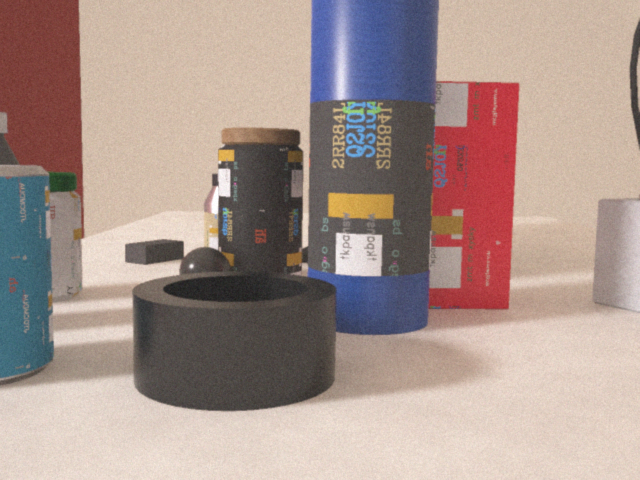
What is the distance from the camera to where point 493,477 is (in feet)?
0.834

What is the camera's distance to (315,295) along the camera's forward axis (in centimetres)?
34.6

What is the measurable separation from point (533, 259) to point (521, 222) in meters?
0.559

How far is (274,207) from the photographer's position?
62.3cm

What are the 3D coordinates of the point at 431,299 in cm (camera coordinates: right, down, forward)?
(8.8, 4.7, 54.5)

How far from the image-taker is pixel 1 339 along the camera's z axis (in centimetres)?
34.2

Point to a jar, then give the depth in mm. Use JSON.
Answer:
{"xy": [261, 199], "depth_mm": 619}

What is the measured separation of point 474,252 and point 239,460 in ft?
1.067

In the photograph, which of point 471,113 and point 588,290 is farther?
point 588,290

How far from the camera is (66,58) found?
17.601 ft

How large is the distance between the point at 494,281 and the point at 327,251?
15.7cm

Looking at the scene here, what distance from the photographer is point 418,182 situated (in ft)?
1.511

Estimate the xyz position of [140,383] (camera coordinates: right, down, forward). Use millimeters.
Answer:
(-88, 70, 338)

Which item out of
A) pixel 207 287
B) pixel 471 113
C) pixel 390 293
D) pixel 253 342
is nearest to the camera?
pixel 253 342

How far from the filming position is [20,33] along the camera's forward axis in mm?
4839

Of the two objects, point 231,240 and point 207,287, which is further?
point 231,240

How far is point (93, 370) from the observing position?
37.5 centimetres

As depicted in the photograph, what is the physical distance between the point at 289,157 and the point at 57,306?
0.235 metres
